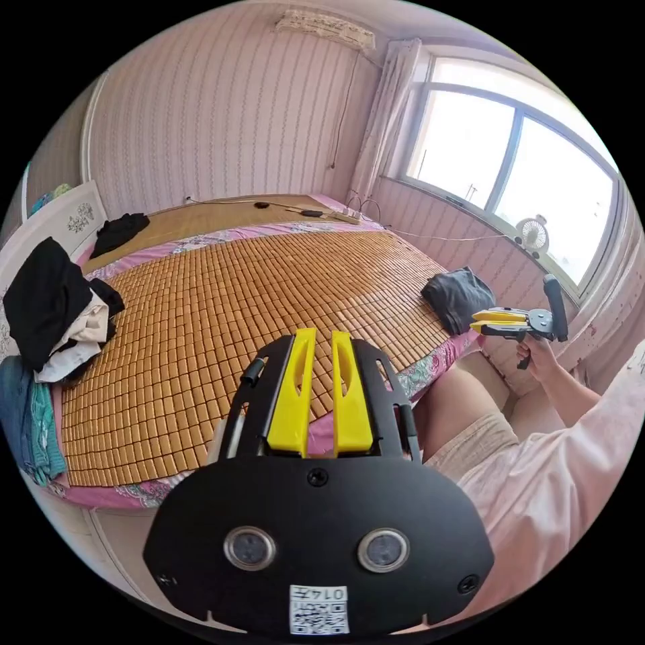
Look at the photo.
Prompt: What's the depth of the point at <469, 263> in this frame? Roughly is fine.
Response: Depth: 1.5 m.

Prompt: Please tell me the depth of the point at <362, 187> as seen from the camera. Roughly is fine.
Response: Approximately 2.1 m.

Prompt: What distance is the point at <433, 232> from the camera at? Roughly is fine.
Response: Roughly 1.8 m from the viewpoint.

Prompt: Which of the point at <283, 484> and the point at <375, 185> is the camera farther from?
Response: Farther: the point at <375, 185>

Prompt: how far away is the point at <445, 193> from the camera in this shot
Roughly is fine.
Response: Its depth is about 1.6 m.

Prompt: What's the distance from my viewpoint to the point at <344, 229>? Roughly is fine.
Response: Close to 1.3 m.

